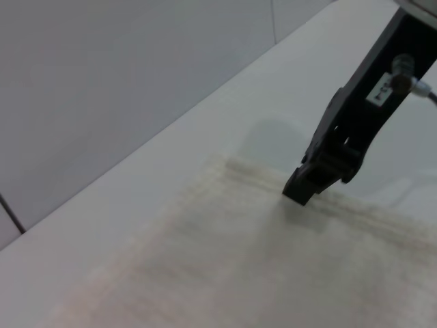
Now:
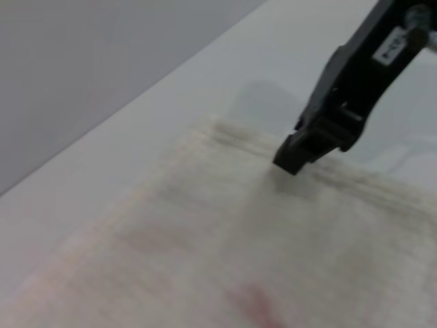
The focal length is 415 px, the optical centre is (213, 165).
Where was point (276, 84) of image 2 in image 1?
[284, 124]
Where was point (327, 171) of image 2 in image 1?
[335, 206]
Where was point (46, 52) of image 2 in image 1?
[72, 97]
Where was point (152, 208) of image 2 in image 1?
[168, 242]
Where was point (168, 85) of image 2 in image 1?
[183, 125]
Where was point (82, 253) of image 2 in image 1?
[102, 286]
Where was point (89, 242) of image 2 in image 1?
[108, 275]
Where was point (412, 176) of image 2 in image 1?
[417, 210]
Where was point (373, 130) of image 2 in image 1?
[378, 166]
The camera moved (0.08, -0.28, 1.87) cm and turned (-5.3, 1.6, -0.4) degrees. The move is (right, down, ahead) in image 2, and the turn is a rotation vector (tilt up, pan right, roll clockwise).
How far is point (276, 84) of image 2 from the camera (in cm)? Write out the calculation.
In image 1: (284, 124)
Lens distortion: small
With the camera's turn undone = (284, 124) rotated by (5.3, -1.6, 0.4) degrees = (273, 85)
Parallax in x = 273 − 276 = -3 px, too small to triangulate
Depth ≈ 40.8 cm
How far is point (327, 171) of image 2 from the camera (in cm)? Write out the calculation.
In image 1: (335, 206)
Lens distortion: small
With the camera's turn undone = (335, 206) rotated by (5.3, -1.6, 0.4) degrees = (322, 168)
Parallax in x = 322 − 327 = -5 px, too small to triangulate
Depth ≈ 30.9 cm
